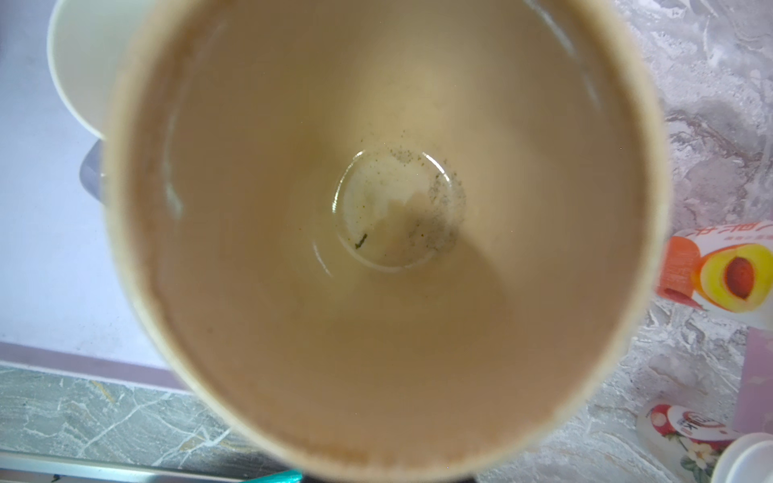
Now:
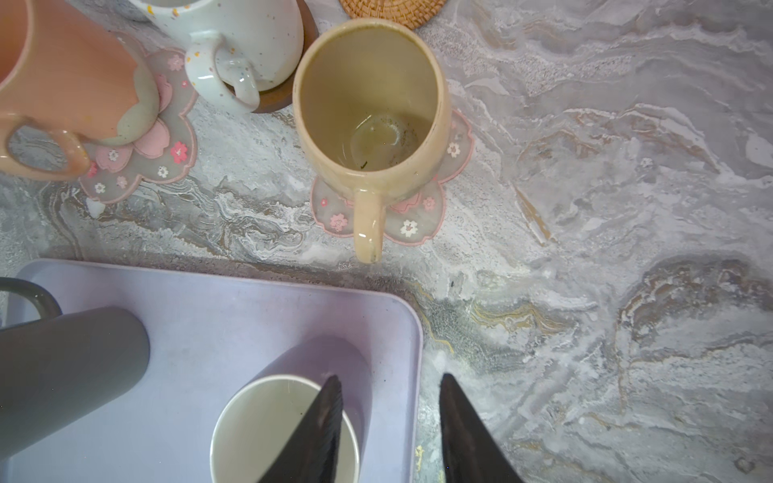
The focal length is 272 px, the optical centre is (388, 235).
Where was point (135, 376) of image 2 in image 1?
out of view
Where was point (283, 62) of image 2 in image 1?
out of view
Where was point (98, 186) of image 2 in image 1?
out of view
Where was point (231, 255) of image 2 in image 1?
out of view
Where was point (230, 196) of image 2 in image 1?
out of view
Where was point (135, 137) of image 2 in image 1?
out of view
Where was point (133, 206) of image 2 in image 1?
out of view
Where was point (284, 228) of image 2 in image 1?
out of view
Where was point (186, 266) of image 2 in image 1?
out of view
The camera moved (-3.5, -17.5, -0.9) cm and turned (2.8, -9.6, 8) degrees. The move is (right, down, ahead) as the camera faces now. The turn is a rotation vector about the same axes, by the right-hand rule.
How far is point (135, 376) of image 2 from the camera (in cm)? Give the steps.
Same point in image 1: out of view, so can't triangulate
Estimated depth ≈ 24.0 cm
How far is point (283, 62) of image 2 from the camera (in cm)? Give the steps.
Same point in image 1: out of view, so can't triangulate
Estimated depth ≈ 21.3 cm
